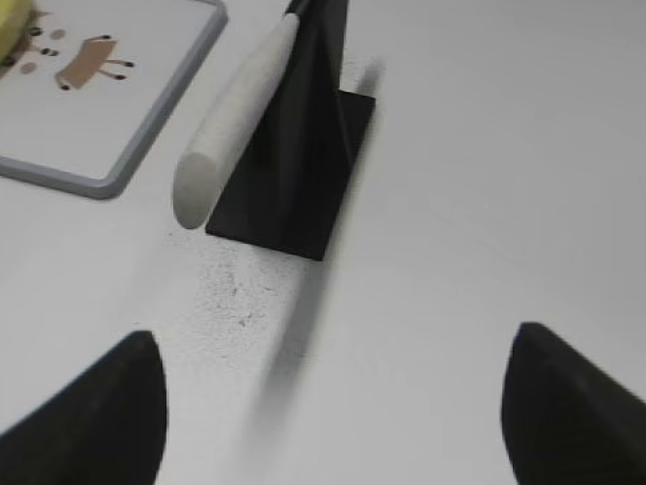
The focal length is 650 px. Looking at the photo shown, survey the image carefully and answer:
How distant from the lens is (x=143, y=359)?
0.359ft

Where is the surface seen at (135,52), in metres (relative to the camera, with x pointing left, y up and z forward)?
(0.145, 0.147, 0.515)

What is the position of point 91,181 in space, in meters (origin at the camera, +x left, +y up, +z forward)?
(0.150, 0.039, 0.432)

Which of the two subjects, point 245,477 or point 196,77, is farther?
point 196,77

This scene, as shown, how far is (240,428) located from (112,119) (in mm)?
247

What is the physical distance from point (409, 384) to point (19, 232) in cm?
25.8

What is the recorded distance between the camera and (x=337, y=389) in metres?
0.362

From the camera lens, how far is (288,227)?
1.386ft

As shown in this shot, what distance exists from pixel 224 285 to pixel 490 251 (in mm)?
172

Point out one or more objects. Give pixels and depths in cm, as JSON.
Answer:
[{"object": "stand", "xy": [304, 148], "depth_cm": 41.5}, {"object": "handle", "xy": [237, 113], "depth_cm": 27.7}]

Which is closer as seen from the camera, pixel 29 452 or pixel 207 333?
pixel 29 452

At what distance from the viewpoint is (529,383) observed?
11.0 centimetres

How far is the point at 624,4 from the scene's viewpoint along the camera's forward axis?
0.586 m

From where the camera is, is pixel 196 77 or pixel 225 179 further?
pixel 196 77

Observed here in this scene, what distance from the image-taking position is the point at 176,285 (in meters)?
0.399

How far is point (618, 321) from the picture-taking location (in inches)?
15.52

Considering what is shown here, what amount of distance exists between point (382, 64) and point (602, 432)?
473 millimetres

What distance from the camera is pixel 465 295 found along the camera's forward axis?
401 millimetres
